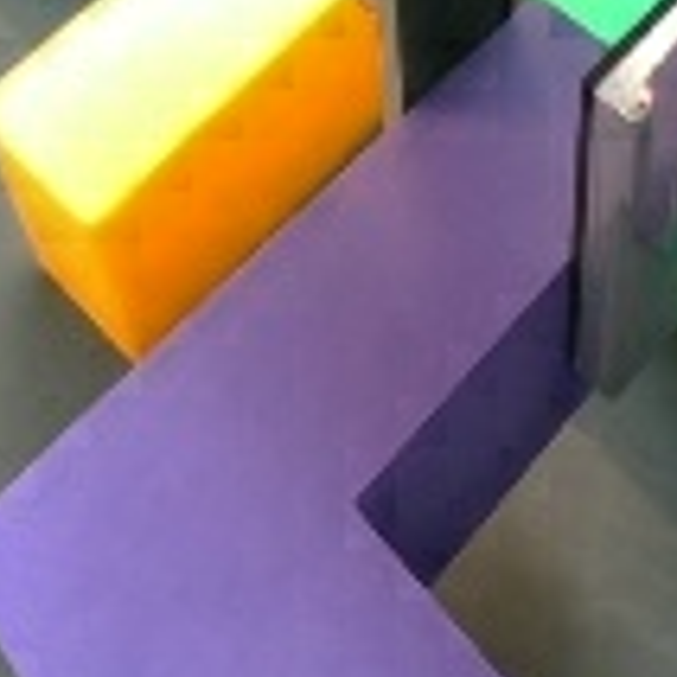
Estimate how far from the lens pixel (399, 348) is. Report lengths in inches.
5.2in
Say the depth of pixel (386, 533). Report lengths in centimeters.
13.0cm
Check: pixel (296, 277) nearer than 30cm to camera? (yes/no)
yes
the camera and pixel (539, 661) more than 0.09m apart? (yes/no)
yes
